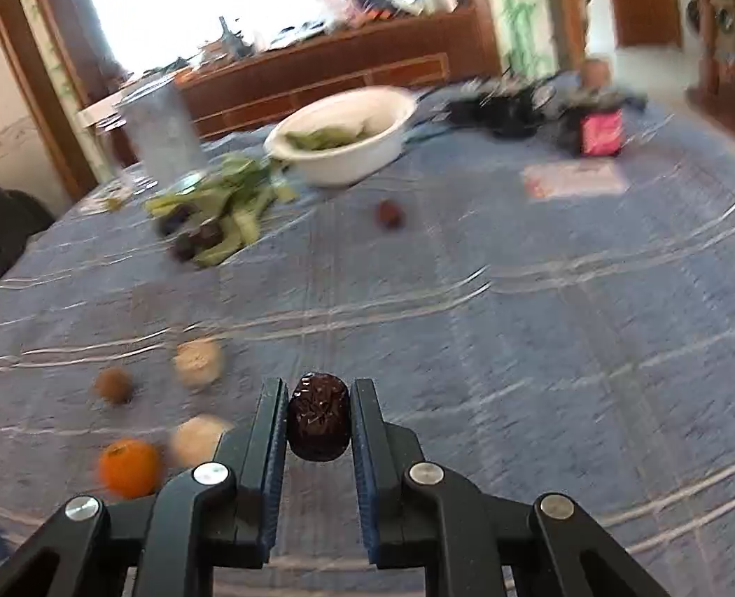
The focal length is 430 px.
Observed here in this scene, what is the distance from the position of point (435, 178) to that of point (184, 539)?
0.352 m

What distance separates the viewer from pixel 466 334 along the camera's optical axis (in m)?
0.226

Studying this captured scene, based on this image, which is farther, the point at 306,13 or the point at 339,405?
the point at 306,13

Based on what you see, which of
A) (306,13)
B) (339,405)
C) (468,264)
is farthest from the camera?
(306,13)

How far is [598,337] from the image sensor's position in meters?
0.201

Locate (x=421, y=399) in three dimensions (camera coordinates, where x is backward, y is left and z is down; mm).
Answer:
(-201, -26, 48)

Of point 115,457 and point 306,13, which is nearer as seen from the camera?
point 115,457

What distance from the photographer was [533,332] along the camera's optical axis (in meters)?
0.216

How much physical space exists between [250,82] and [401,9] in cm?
44.0

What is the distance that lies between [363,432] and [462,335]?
138 millimetres

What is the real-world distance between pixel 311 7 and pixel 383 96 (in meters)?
0.793

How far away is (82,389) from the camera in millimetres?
256

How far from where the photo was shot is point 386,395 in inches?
8.22

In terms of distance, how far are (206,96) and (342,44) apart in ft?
1.309

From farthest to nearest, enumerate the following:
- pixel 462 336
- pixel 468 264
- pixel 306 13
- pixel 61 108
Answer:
pixel 61 108 > pixel 306 13 > pixel 468 264 > pixel 462 336

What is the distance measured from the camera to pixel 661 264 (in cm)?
22.5

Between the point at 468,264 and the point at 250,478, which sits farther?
the point at 468,264

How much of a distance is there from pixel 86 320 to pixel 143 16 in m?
1.309

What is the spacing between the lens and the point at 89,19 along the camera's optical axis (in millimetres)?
1011

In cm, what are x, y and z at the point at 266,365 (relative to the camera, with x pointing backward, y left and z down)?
(-24.1, 5.7, 3.9)

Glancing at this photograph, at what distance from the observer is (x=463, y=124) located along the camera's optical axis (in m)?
0.446

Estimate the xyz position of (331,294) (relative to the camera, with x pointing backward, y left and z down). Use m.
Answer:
(-0.280, 0.023, -0.003)

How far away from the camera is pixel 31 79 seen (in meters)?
1.028
